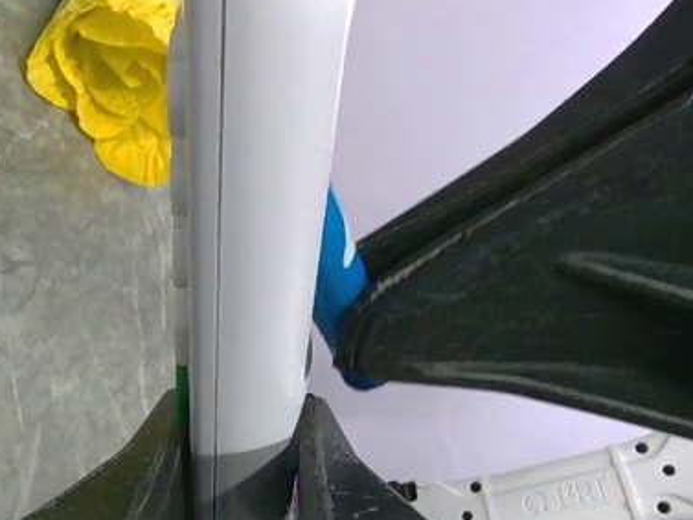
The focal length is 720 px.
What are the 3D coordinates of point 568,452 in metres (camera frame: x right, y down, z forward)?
(0.233, 0.204, 0.763)

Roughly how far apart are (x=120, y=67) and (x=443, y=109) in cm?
35.3

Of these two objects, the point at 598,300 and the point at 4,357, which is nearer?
the point at 598,300

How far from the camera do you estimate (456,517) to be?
45.1 cm

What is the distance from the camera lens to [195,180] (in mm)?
86

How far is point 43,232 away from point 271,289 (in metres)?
0.365

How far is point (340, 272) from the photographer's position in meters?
0.110

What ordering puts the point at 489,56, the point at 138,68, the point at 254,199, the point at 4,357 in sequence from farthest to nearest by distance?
the point at 489,56 → the point at 138,68 → the point at 4,357 → the point at 254,199

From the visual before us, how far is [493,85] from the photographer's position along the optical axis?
0.742 metres

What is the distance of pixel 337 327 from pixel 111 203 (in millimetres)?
448

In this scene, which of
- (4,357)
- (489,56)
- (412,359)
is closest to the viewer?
(412,359)

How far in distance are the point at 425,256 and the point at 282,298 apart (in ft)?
0.089

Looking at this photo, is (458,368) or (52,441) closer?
(458,368)

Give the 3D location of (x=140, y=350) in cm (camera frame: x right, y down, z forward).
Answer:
(-14.5, 6.3, 49.4)

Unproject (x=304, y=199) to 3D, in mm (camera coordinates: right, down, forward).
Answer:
(-5, -7, 88)

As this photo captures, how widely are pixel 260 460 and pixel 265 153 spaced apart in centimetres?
5.2

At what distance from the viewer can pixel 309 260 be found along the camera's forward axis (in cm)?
9.5

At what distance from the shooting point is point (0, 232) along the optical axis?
37.2 centimetres

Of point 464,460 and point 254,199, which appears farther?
point 464,460

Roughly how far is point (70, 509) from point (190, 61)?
0.058 m

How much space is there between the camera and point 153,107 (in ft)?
1.786

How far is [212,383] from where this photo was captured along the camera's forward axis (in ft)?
0.330

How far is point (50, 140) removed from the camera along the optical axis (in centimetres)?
46.1
